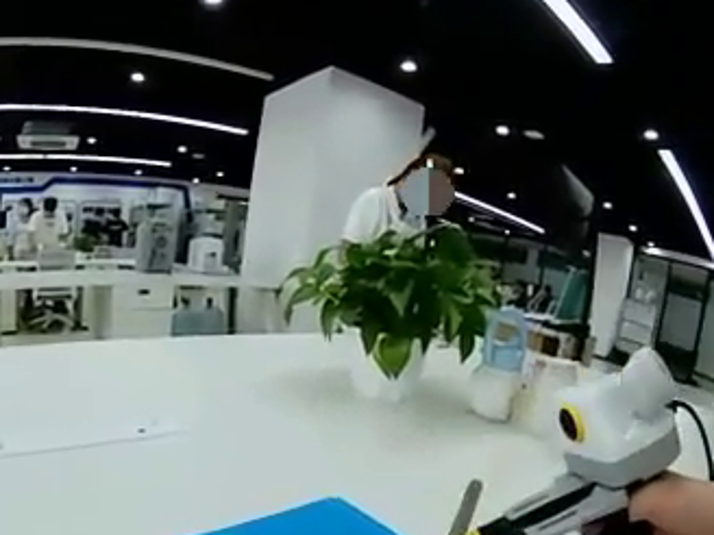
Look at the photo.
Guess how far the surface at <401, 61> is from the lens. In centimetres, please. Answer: about 320 cm
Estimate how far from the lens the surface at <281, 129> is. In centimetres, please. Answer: about 349 cm
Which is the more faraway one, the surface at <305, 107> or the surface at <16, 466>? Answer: the surface at <305, 107>
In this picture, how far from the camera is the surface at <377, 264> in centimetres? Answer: about 79 cm
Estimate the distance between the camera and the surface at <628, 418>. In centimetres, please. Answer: about 23 cm
